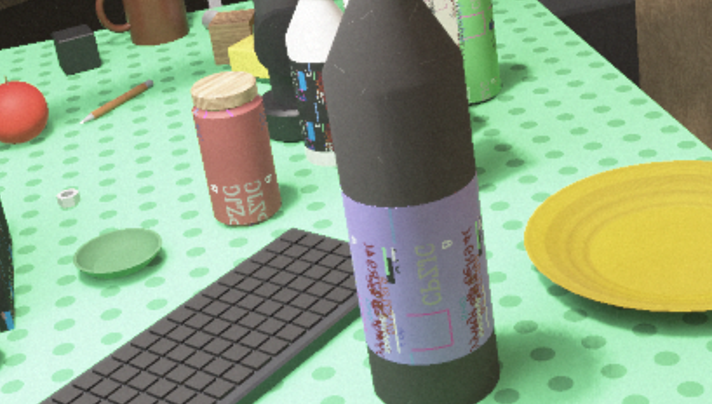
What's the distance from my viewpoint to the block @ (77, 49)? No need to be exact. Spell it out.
one thousand five hundred fifty-five millimetres
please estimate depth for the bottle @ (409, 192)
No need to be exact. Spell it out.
seven hundred seventy-six millimetres
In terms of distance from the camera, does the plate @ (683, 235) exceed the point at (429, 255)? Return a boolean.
true
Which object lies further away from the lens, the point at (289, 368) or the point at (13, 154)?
the point at (13, 154)
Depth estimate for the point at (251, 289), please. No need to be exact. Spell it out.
nine hundred ninety-seven millimetres
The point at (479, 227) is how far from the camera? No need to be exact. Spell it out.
eight hundred nineteen millimetres
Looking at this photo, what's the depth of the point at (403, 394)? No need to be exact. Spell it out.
eight hundred fifty millimetres
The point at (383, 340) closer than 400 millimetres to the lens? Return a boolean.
false
